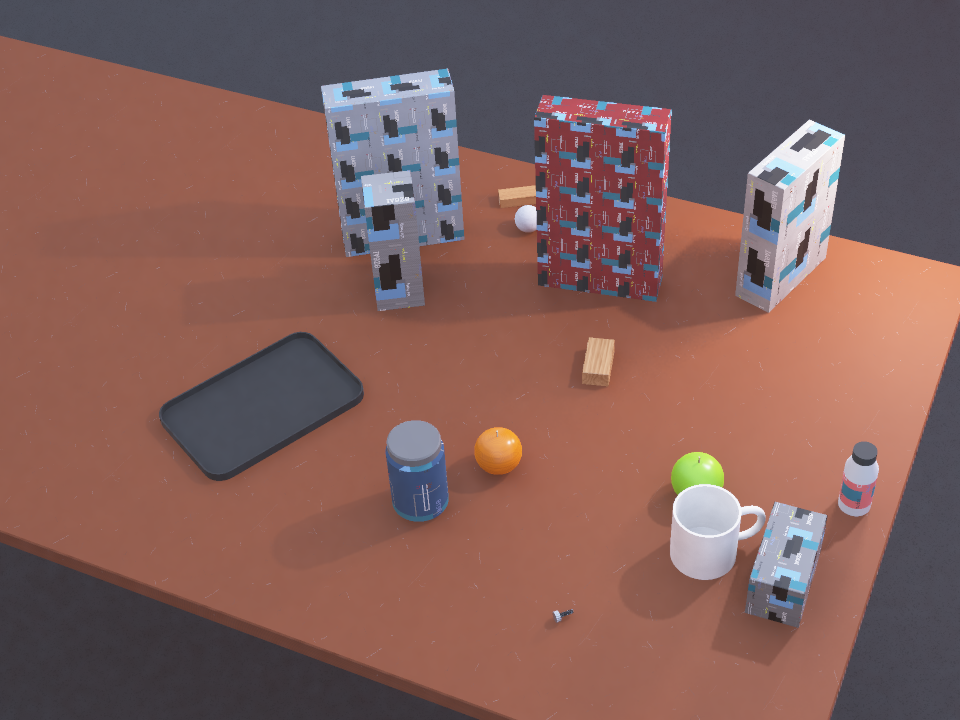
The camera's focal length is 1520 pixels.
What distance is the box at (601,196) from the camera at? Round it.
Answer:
2.1 meters
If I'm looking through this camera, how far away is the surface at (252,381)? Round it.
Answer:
2.2 meters
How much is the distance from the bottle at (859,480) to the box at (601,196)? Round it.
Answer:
0.5 meters
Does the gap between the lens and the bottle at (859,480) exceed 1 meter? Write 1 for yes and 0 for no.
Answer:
1
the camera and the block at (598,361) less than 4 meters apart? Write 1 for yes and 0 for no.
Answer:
1
